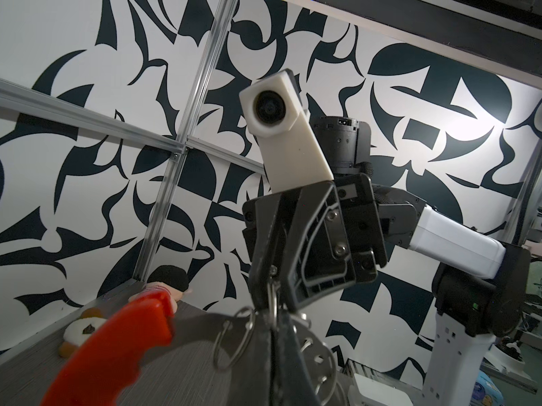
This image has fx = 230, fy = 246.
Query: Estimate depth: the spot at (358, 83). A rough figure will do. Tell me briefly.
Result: That's 688 mm.
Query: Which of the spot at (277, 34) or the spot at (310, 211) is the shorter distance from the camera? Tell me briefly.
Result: The spot at (310, 211) is nearer.
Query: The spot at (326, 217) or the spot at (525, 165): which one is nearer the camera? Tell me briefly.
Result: The spot at (326, 217), it seems.
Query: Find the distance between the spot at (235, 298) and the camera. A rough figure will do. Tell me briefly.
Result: Somewhere near 770 mm.
